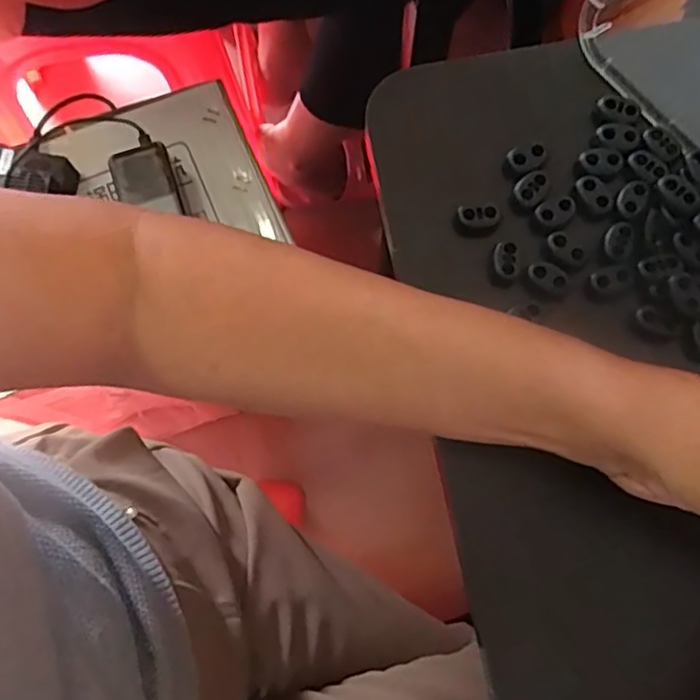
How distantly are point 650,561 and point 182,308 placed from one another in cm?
25.2

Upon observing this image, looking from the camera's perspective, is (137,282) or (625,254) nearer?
(137,282)

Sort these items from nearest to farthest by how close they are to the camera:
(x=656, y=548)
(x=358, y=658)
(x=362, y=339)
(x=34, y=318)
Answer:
1. (x=34, y=318)
2. (x=362, y=339)
3. (x=656, y=548)
4. (x=358, y=658)

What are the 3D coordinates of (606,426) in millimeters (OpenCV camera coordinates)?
(91, 27, 236)

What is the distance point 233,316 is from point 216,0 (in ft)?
1.77

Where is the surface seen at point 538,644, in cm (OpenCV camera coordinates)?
(9.2, 14.4, 32.6)

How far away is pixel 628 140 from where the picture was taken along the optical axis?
1.082 ft

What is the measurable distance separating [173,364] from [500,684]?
0.22 m

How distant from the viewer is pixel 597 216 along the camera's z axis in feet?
1.07

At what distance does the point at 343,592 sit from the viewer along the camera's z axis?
0.46m

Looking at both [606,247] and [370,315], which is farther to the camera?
[606,247]

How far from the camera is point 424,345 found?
0.25 meters

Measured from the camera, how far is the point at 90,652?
0.28m

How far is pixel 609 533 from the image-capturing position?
32.9 cm

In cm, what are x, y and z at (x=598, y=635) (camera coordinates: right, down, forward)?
(12.0, 13.7, 32.1)

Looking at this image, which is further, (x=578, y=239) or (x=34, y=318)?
(x=578, y=239)

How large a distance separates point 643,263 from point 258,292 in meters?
0.18

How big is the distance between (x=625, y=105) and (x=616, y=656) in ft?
0.88

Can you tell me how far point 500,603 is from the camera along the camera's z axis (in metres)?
0.33

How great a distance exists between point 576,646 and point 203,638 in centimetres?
20.8

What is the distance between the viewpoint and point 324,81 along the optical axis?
2.623 feet

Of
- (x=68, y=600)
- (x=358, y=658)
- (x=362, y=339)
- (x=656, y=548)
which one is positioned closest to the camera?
(x=362, y=339)

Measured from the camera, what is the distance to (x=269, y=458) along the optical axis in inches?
48.42
